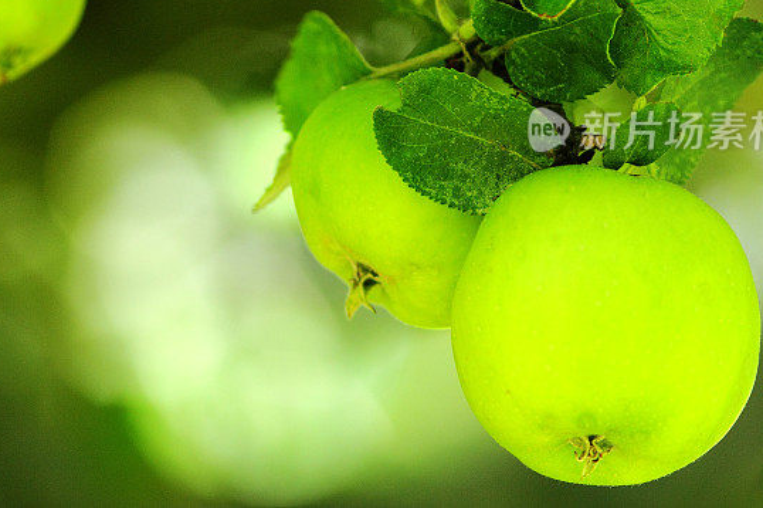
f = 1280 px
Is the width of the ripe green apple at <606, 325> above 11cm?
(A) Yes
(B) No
B

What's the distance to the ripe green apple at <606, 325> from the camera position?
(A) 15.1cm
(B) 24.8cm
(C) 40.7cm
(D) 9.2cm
B

